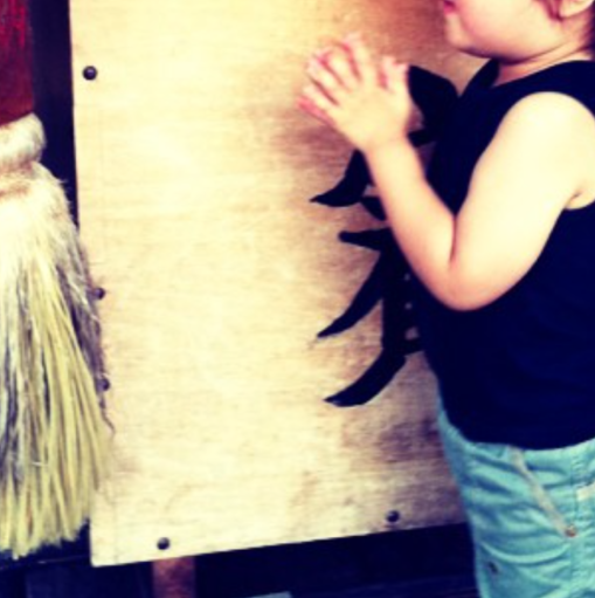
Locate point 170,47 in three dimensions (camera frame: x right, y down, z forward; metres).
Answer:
(-0.16, -0.32, 1.63)

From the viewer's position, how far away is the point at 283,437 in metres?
1.87

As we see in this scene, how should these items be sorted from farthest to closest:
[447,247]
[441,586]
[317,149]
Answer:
[441,586] → [317,149] → [447,247]

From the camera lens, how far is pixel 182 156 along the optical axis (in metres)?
1.69

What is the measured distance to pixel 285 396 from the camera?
185 cm

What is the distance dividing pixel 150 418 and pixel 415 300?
0.41 meters

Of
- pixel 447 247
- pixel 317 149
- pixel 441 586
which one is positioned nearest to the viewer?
pixel 447 247

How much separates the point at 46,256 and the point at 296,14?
0.46m

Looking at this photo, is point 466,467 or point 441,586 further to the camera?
point 441,586

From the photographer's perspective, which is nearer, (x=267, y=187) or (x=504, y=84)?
(x=504, y=84)

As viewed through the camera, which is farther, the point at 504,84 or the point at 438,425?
the point at 438,425

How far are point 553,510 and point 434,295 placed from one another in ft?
0.99

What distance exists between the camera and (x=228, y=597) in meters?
2.18

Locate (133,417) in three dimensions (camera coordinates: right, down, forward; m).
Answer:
(-0.23, 0.17, 1.80)

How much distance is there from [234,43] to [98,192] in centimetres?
26

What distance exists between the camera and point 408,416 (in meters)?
1.91

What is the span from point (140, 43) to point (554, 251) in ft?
1.89

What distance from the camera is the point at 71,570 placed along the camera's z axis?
87.3 inches

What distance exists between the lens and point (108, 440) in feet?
5.60

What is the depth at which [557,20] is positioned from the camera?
1.43m

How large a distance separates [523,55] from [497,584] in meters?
0.66

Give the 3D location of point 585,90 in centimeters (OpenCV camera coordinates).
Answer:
(32, -23, 143)

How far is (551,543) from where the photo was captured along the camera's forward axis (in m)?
1.58
